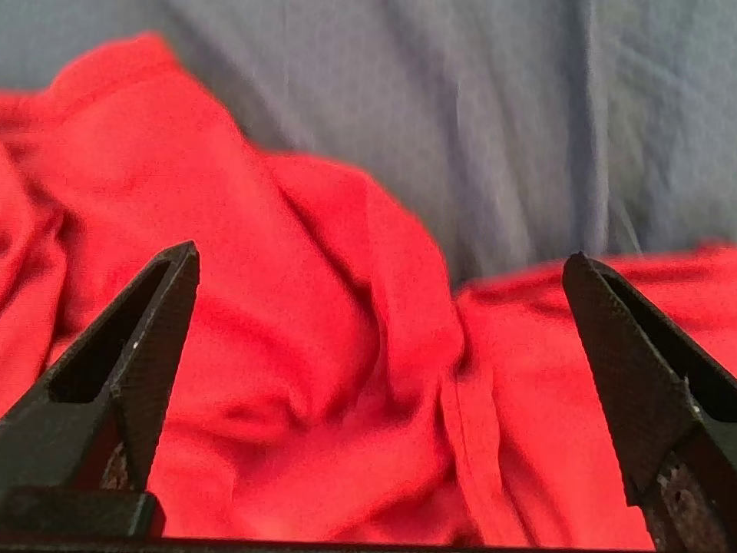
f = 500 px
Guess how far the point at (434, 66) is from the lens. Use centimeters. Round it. Approx. 21 cm.
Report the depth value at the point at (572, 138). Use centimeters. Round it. Approx. 21 cm.
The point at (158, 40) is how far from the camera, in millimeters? Approx. 208 mm.
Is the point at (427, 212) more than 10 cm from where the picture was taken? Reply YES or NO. YES.
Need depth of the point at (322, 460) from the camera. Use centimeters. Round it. Approx. 19 cm.
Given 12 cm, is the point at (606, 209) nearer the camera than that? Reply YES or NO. NO.
